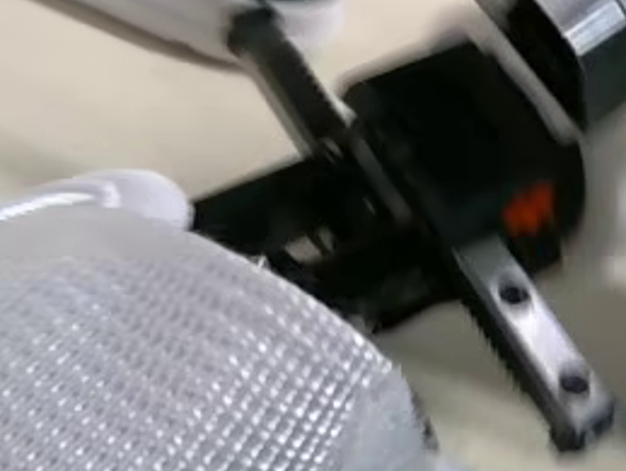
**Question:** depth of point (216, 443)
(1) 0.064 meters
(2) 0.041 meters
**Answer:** 1

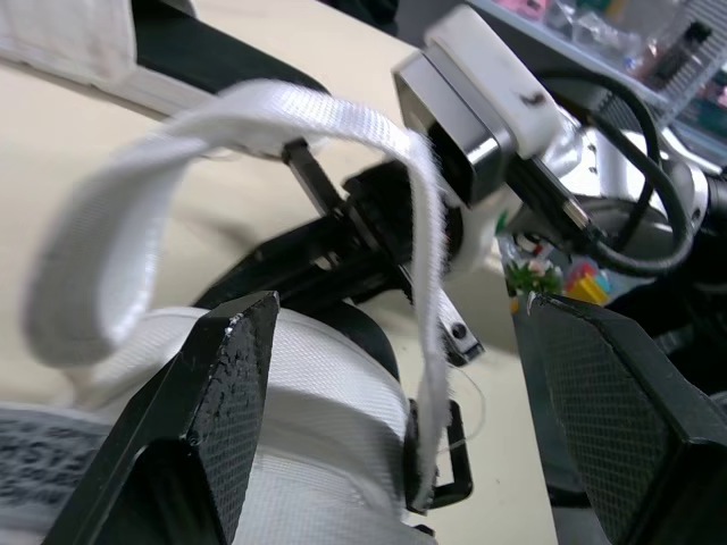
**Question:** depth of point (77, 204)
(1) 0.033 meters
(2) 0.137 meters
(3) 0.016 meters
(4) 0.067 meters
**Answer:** 4

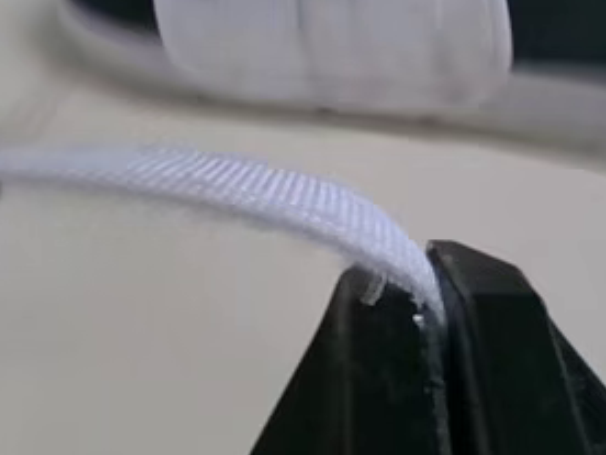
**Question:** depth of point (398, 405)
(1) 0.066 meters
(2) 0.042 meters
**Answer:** 1

